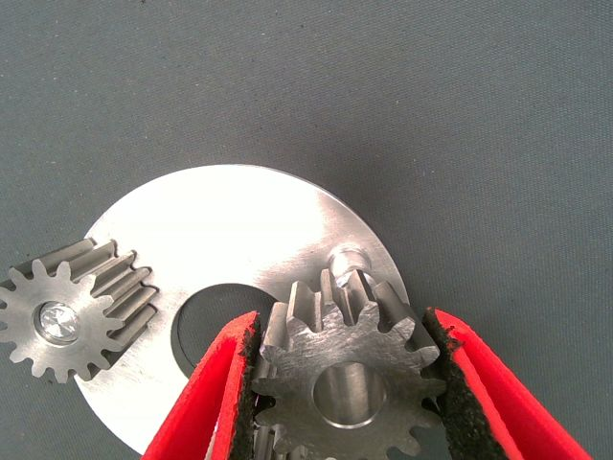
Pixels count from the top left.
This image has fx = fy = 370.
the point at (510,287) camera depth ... 0.146 metres
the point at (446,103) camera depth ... 0.131 metres
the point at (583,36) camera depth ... 0.125 metres
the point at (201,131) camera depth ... 0.134 metres
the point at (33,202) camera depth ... 0.142 metres
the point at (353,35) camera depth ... 0.127 metres
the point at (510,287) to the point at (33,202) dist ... 0.191 metres
